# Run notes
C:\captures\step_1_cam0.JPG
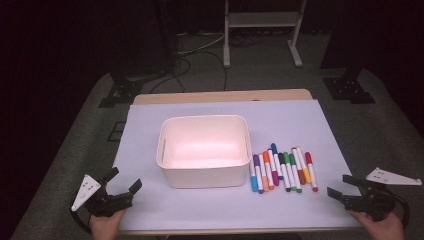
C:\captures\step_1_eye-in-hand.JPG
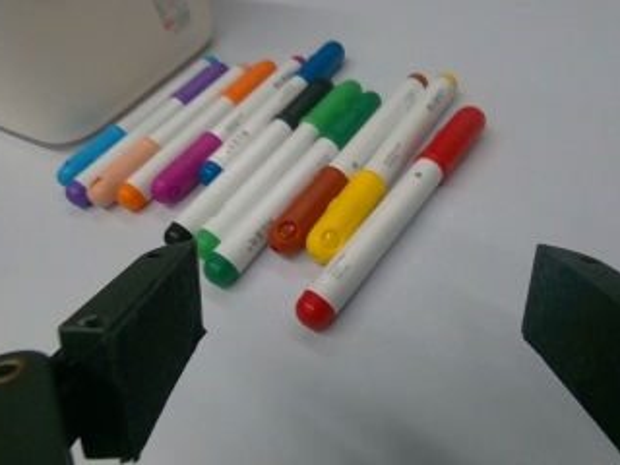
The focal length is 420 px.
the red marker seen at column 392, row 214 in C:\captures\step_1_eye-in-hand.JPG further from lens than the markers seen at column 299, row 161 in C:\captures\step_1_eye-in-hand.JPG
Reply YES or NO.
NO
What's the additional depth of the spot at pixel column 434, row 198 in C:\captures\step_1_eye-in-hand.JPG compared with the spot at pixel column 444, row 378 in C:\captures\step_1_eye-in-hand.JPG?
5.1 cm
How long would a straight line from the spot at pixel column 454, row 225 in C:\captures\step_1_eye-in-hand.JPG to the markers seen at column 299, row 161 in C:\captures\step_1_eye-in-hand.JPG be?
8.0 cm
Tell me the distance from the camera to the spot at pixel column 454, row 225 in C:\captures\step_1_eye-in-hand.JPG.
18.1 cm
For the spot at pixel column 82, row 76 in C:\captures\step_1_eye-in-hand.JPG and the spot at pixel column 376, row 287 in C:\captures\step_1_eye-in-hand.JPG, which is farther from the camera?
the spot at pixel column 82, row 76 in C:\captures\step_1_eye-in-hand.JPG
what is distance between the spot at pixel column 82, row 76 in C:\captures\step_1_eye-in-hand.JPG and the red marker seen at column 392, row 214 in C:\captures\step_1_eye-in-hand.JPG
21.5 cm
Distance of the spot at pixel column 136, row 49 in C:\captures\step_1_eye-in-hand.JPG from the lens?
28.4 cm
